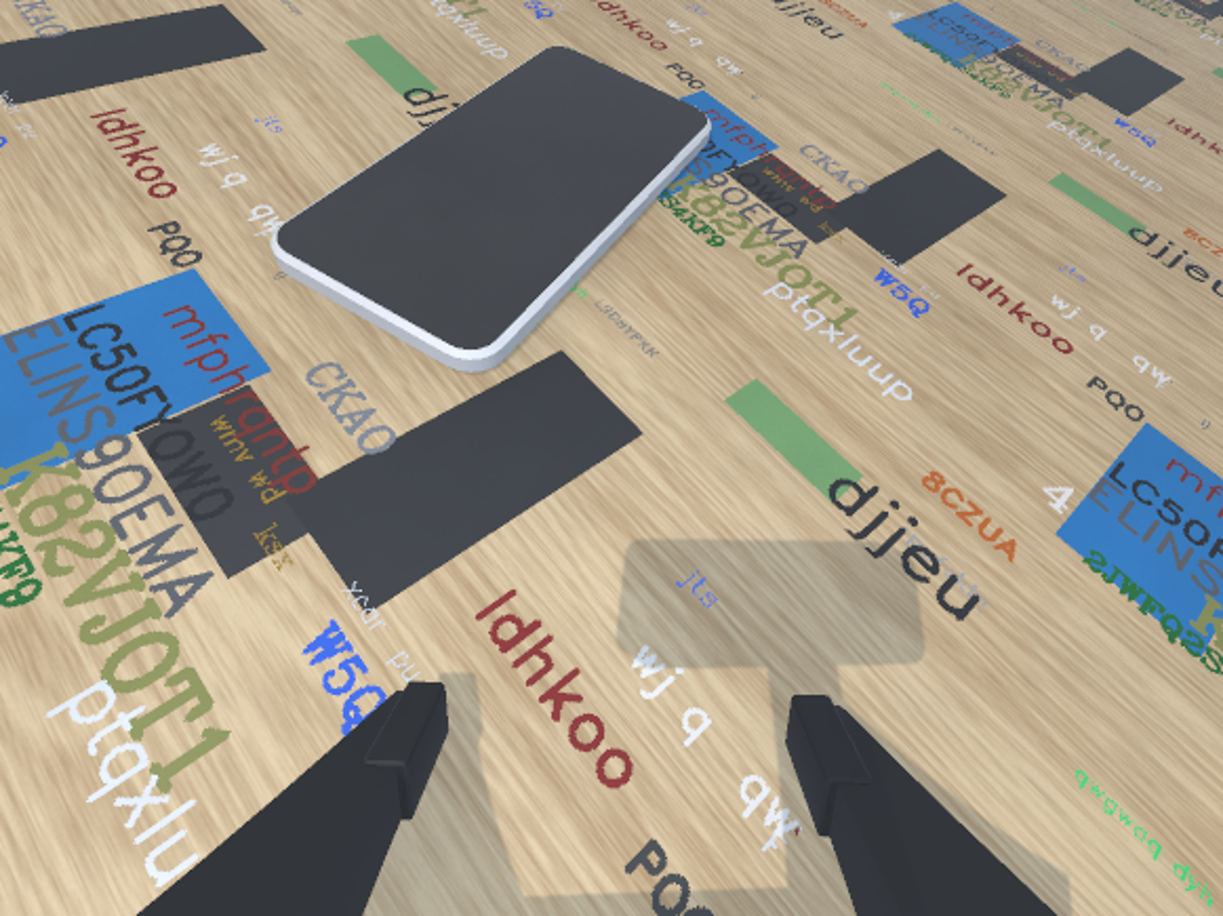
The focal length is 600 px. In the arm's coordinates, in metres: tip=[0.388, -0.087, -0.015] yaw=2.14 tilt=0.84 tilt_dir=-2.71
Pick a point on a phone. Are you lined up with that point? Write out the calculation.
Phone: at (493, 207)
Where the gripper would land, going straight down: (606, 724)
Offset right in the image: about -0.041 m
Offset up in the image: about 0.149 m
Image right, in the arm's axes = (cos(yaw), sin(yaw)) = (cos(2.14), sin(2.14)) = (-0.539, 0.842)
Image up, in the arm's axes = (-sin(yaw), cos(yaw)) = (-0.842, -0.539)
Move = offset right * image right + offset up * image up = -0.041 * (-0.539, 0.842) + 0.149 * (-0.842, -0.539) = (-0.103, -0.115) m
Target = tip + move = (0.388, -0.087) + (-0.103, -0.115) = (0.285, -0.202) m
Distance to move = sqrt((-0.103)^2 + (-0.115)^2) = 0.154 m
Lined up (within 0.02 m)? 0.154 >= 0.02, so no
